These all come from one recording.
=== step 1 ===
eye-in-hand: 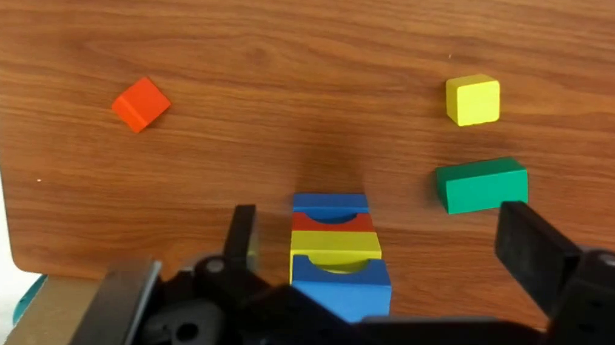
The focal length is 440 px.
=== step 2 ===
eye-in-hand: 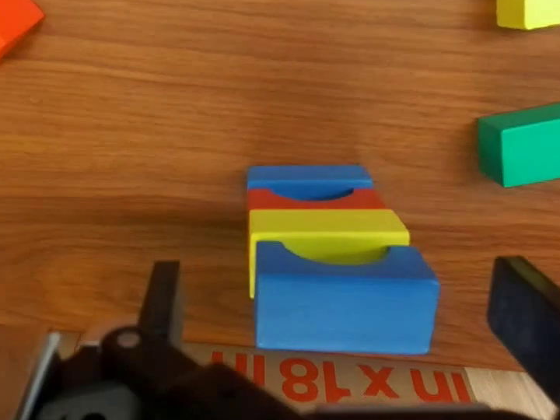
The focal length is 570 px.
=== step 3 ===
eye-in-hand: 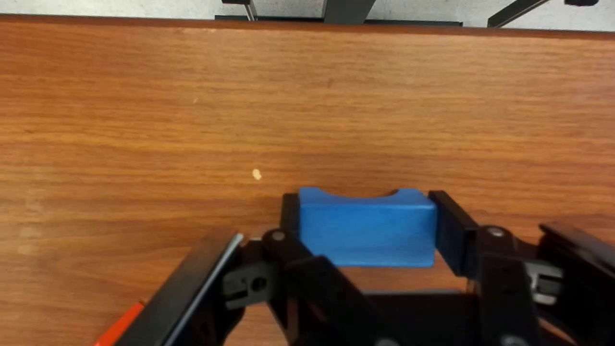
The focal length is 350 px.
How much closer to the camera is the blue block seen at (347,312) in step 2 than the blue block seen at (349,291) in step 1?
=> 7 centimeters
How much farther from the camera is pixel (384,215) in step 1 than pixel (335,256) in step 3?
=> 22 centimeters
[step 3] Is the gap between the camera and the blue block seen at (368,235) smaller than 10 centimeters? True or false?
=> false
